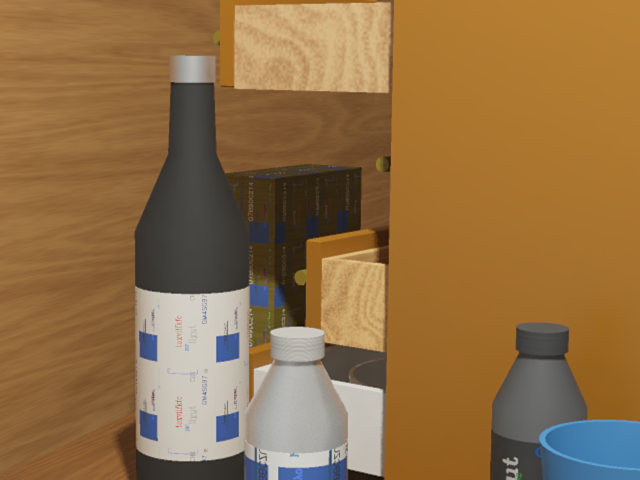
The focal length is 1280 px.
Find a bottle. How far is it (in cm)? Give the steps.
Pixel: (533, 401)
Opposite edges: (493, 400), (585, 403)
Span in pixels = sqrt((585 - 493)^2 + (403 - 400)^2) = 92 px
Actual span: about 5.2 cm
Distance from the camera = focal length * actual span / span in pixels = 1280 * 5.2 / 92 = 72.3 cm
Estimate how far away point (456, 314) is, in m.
0.818
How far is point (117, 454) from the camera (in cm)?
98.0
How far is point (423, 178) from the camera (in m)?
0.821
